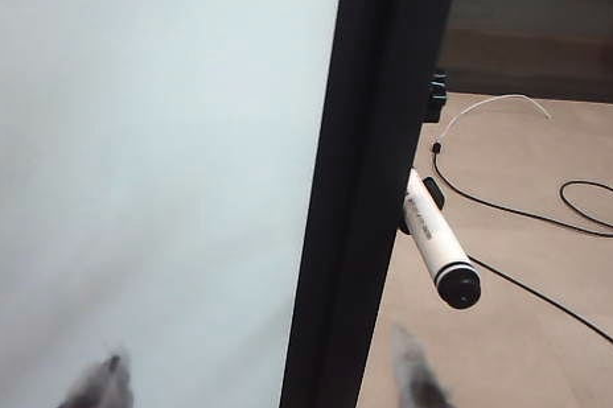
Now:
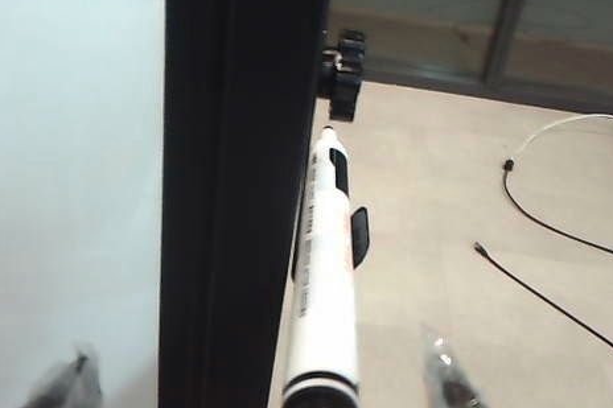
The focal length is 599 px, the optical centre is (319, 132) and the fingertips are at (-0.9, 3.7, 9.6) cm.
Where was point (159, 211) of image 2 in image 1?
[311, 190]
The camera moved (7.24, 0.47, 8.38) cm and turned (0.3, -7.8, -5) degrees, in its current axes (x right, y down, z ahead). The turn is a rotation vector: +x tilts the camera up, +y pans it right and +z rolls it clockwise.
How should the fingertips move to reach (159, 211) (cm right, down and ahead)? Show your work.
Same point in image 1: (311, 190)
Lens distortion: small
With the camera's turn undone = (311, 190) rotated by (-0.3, 7.8, 5) degrees = (388, 196)
Shift in x = 388 − 159 = 229 px
Pixels from centre = 388 − 319 = 69 px
Depth = (focal length × move right − pixels from centre × move ahead) ÷ shift = (599 × 7.24 − 69 × 8.38) ÷ 229 = (4336.76 − 578.22) ÷ 229 = 3758.54 ÷ 229 = 16.4 cm
Right of the camera = (x − centre x) × depth ÷ focal length = (159 − 319) × 16.4 ÷ 599 = -4.4 cm
Down from the camera = (y − centre y) × depth ÷ focal length = (211 − 132) × 16.4 ÷ 599 = 2.2 cm
Offset = (right, down, depth) − fingertips = (-4.4, 2.2, 16.4) − (-0.9, 3.7, 9.6) = (-3.5, -1.5, 6.8) cm
If I closed now, would that point be between the fingertips? no
